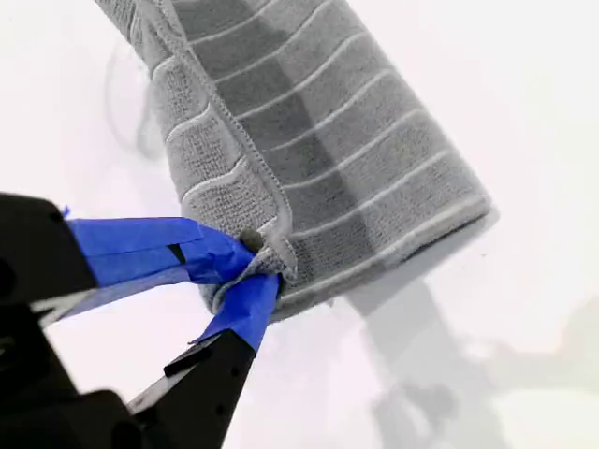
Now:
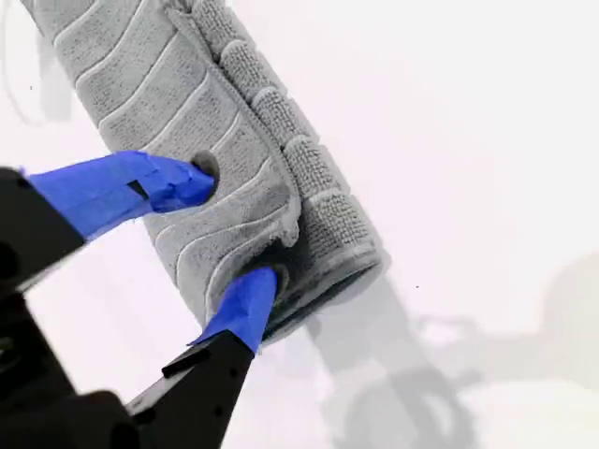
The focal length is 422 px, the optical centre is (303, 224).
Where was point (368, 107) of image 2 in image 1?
[479, 132]
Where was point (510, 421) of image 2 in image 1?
[572, 420]
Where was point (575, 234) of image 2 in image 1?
out of view
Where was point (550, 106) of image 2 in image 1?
out of view
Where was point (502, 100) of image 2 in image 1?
out of view
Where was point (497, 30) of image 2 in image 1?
out of view
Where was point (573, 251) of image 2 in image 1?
out of view
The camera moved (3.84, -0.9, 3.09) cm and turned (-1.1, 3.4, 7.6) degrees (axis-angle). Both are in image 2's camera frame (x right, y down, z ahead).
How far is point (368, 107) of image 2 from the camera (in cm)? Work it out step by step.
Match in image 1: (479, 132)
Lens distortion: small
With the camera's turn undone = (479, 132) rotated by (1.1, -3.4, -7.6) degrees = (437, 105)
Parallax in x = 437 - 368 = 69 px
Pixels from centre = 437 - 303 = 134 px
Depth = (focal length * move right - pixels from centre * move ahead) / parallax = (422 * 3.84 - 134 * 3.09) / 69 = (1620.48 - 414.06) / 69 = 1206.42 / 69 = 17.5 cm
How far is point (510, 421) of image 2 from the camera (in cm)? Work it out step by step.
Match in image 1: (572, 420)
Lens distortion: small
With the camera's turn undone = (572, 420) rotated by (1.1, -3.4, -7.6) degrees = (558, 369)
Parallax in y = 369 - 421 = -52 px
Pixels from centre = 369 - 224 = 145 px
Depth = (focal length * move down - pixels from centre * move ahead) / parallax = (422 * (-0.9) - 145 * 3.09) / (-52) = (-379.8 - 448.05) / (-52) = -827.85 / (-52) = 15.9 cm
